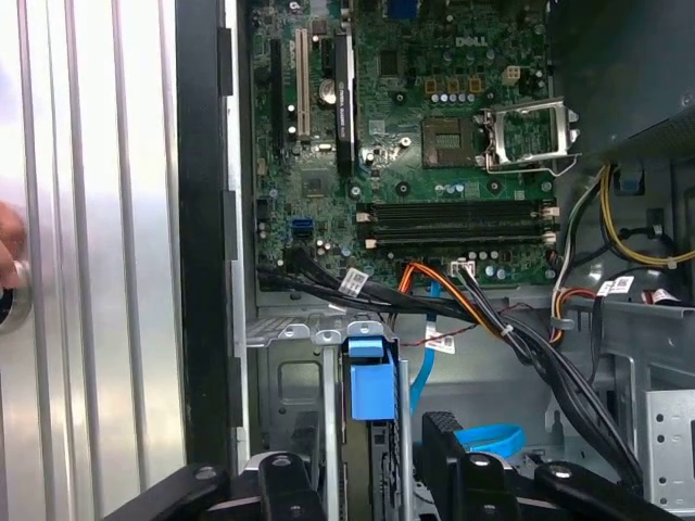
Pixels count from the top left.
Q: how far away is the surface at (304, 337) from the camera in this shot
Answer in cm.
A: 20.9cm
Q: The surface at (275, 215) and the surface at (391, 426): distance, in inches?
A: 7.9in
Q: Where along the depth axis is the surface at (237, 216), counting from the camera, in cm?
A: 20.0cm
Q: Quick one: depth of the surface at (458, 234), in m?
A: 0.343m
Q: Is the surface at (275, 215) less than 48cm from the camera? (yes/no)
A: yes
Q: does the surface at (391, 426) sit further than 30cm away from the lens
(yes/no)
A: no
